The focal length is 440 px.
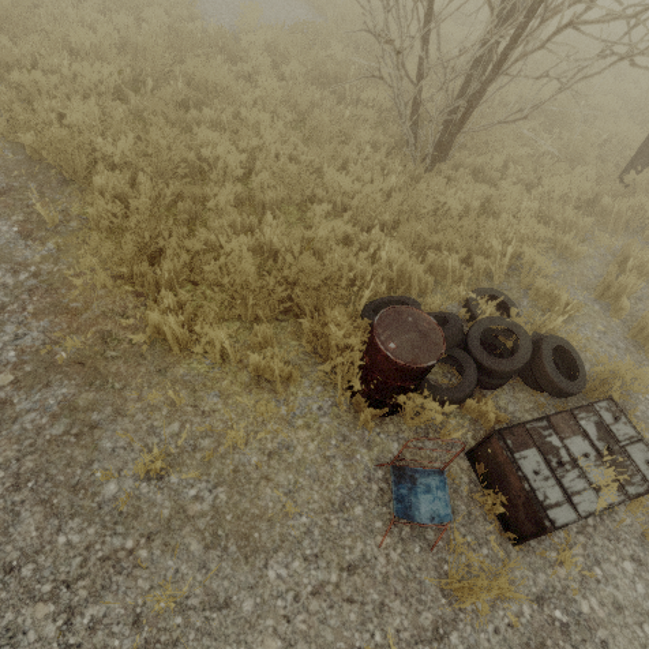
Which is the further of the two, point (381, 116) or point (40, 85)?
point (381, 116)

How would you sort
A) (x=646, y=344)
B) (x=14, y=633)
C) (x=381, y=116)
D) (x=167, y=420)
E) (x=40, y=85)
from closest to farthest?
(x=14, y=633) < (x=167, y=420) < (x=646, y=344) < (x=40, y=85) < (x=381, y=116)

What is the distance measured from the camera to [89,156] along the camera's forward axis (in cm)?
497

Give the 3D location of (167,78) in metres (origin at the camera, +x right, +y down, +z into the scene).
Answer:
(-2.51, -3.93, 6.82)

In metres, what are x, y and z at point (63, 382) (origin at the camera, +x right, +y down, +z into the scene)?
(-2.22, 0.49, 3.69)

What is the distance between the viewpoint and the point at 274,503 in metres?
3.30

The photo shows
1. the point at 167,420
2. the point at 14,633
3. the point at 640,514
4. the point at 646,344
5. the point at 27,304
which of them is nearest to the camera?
the point at 14,633

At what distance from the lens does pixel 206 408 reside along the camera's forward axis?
366cm

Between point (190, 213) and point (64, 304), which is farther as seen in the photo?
point (190, 213)

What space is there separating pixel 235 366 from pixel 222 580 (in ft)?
5.58

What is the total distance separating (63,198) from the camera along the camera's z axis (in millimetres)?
5011

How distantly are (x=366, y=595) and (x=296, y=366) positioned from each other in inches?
71.0

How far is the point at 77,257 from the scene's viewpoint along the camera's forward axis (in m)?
4.55

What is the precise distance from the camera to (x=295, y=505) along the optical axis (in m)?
3.32

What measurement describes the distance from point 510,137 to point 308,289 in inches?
203

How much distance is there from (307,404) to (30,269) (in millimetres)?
3123

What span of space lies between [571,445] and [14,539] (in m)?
4.06

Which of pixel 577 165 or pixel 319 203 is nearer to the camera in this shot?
pixel 319 203

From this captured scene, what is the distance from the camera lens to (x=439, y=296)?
4.69 metres

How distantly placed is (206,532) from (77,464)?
1089 mm

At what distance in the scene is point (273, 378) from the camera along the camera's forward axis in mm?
3927

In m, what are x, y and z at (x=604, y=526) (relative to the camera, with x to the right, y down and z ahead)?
(2.32, 1.68, 3.70)

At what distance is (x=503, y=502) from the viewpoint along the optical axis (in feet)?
11.5
